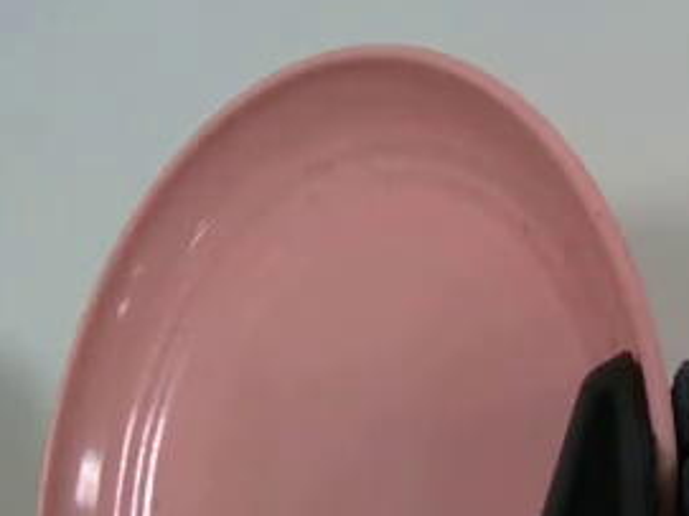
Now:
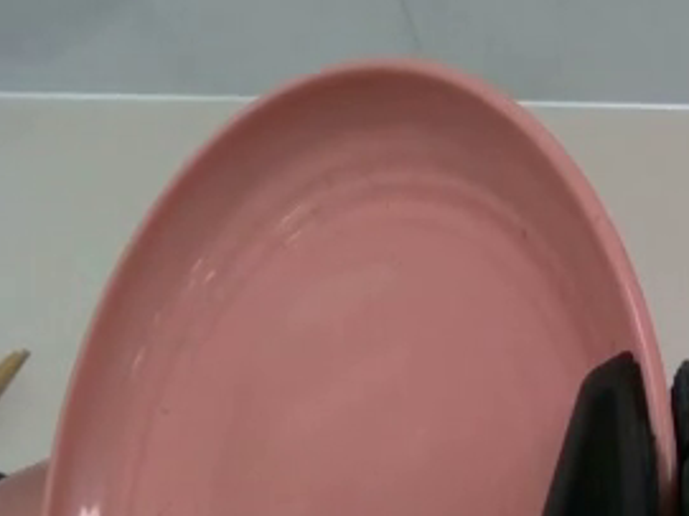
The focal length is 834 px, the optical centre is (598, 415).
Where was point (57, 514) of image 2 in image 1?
moved
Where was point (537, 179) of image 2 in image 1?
moved
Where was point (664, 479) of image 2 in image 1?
on the gripper
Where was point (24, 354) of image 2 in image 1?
out of view
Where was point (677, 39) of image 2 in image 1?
out of view
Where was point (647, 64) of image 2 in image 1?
out of view
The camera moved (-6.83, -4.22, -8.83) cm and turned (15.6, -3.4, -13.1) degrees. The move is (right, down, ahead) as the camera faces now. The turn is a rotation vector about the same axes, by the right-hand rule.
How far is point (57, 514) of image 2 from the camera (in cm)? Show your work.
Same point in image 1: it moved, so can't triangulate
Depth ≈ 19.6 cm
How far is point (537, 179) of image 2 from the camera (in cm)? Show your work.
Same point in image 1: it moved, so can't triangulate
Depth ≈ 13.7 cm
